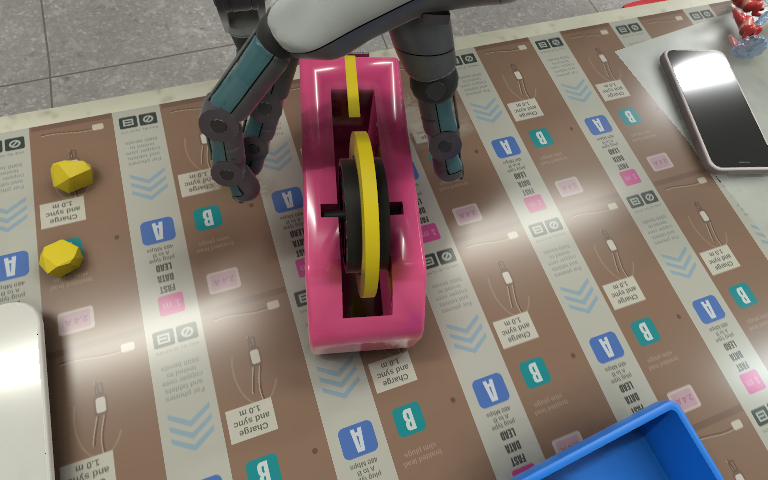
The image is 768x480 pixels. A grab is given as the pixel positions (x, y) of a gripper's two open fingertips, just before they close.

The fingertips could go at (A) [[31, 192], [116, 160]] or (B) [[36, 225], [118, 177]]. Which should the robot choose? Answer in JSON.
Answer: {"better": "A", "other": "misses"}

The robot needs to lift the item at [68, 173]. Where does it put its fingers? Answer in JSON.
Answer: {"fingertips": [[63, 218], [87, 143]]}

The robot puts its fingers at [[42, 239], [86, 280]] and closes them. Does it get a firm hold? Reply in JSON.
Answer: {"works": true}

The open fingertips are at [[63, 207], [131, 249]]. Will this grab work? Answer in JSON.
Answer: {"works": false, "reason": "misses"}

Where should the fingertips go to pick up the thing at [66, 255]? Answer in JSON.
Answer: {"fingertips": [[37, 286], [87, 235]]}

